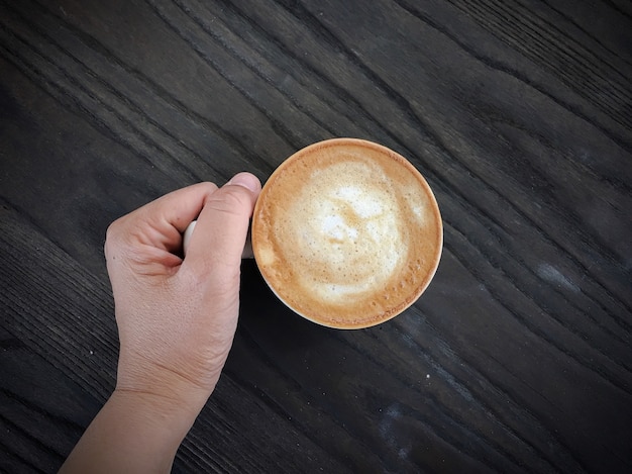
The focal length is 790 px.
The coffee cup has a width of 9cm.
